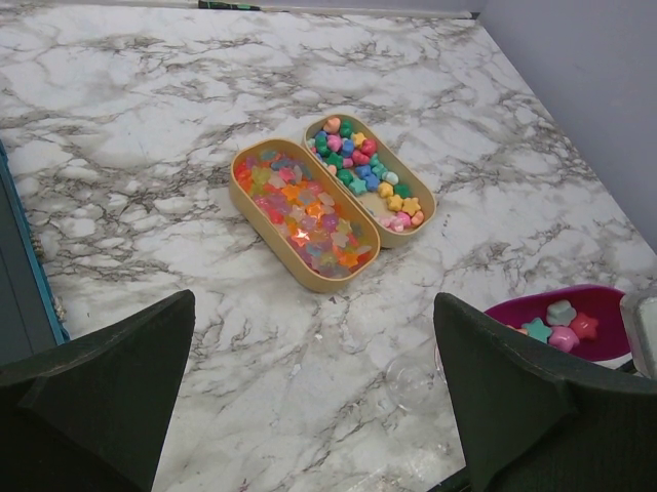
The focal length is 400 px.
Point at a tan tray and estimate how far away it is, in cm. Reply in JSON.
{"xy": [304, 274], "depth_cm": 42.1}
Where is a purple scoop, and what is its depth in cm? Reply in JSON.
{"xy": [598, 301], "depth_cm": 30.8}
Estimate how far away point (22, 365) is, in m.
0.082
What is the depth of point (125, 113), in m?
0.478
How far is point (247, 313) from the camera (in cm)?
41.3
